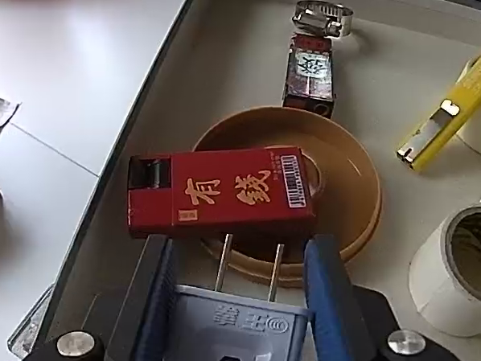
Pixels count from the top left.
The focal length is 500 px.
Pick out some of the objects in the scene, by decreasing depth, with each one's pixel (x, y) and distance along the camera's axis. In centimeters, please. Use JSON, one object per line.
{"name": "small dark red box", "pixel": [308, 84], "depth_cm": 23.6}
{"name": "brown round plate", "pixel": [343, 179], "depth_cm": 21.0}
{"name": "red cigarette box", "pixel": [262, 191], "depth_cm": 18.0}

